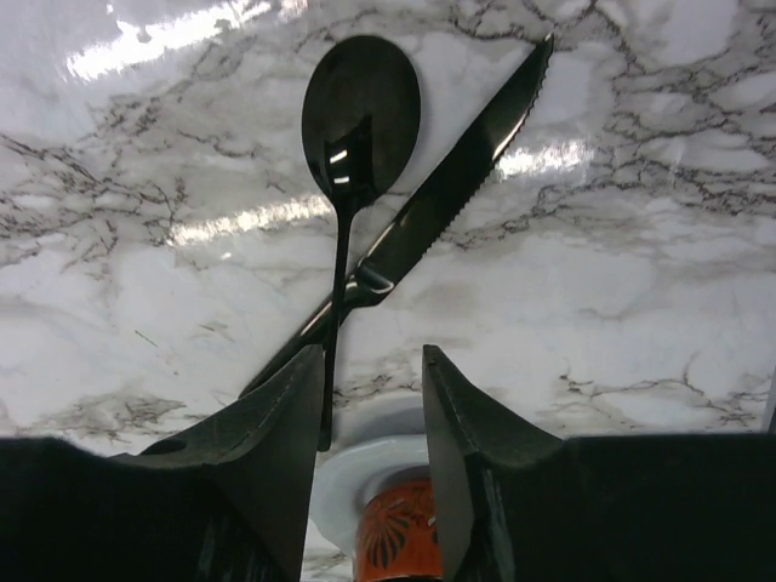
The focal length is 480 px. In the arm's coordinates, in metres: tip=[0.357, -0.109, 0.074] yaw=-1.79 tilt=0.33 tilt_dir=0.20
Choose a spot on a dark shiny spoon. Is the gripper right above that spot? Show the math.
Dark shiny spoon: pixel (361, 97)
Spot straight below the gripper: (394, 266)
Error right in the picture ~ -0.010 m
Error up in the picture ~ 0.066 m
Picture right, in the arm's axes = (cos(yaw), sin(yaw)) = (cos(-1.79), sin(-1.79)) = (-0.217, -0.976)
Picture up, in the arm's axes = (-sin(yaw), cos(yaw)) = (0.976, -0.217)
Move = error right * picture right + error up * picture up = -0.010 * (-0.217, -0.976) + 0.066 * (0.976, -0.217) = (0.067, -0.005) m
New position = tip + move = (0.357, -0.109) + (0.067, -0.005) = (0.424, -0.114) m
Distance to move = sqrt(0.067**2 + (-0.005)**2) = 0.067 m
Lined up (within 0.02 m)? 0.067 >= 0.02, so no
